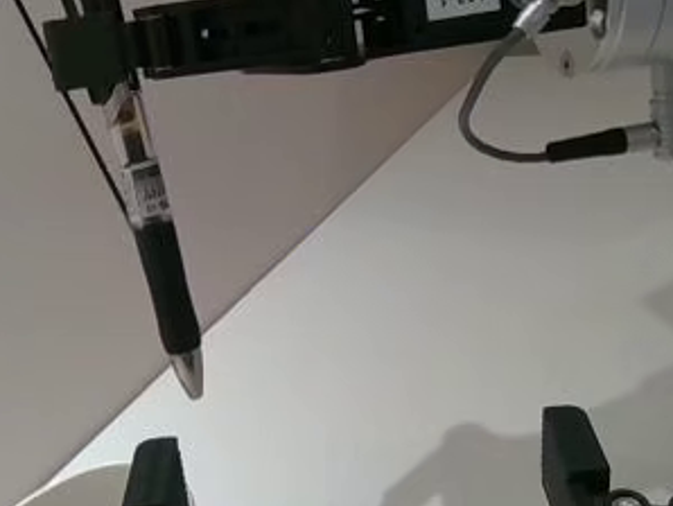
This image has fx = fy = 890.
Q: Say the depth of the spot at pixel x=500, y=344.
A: 50.2 centimeters
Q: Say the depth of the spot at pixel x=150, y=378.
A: 58.0 centimeters
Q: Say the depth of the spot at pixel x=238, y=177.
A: 62.0 centimeters
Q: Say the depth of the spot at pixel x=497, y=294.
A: 54.0 centimeters
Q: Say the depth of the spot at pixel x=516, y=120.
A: 72.9 centimeters
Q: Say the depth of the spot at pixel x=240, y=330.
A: 59.8 centimeters
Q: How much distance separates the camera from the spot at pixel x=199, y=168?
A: 59.3 centimeters
